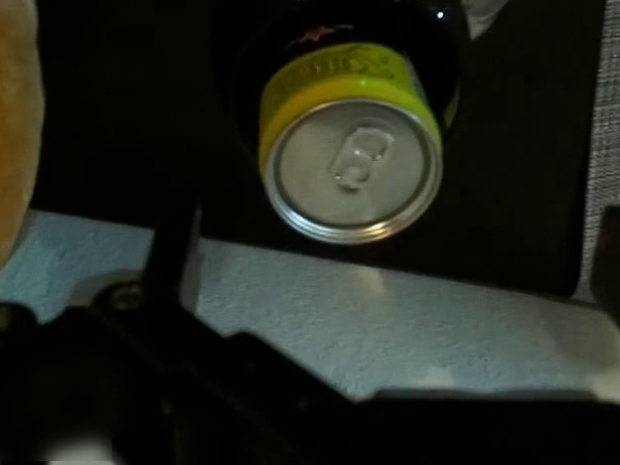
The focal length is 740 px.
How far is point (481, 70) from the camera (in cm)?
37.8
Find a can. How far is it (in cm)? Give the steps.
Position in the image: (351, 138)
Edge pixels: (329, 46), (368, 242)
Apparent span = sqrt((368 - 329)^2 + (242 - 46)^2) = 200 px
True span: about 6.4 cm
Distance from the camera = focal length * true span / apparent span = 740 * 6.4 / 200 = 23.7 cm
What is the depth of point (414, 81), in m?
0.231
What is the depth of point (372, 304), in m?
0.461
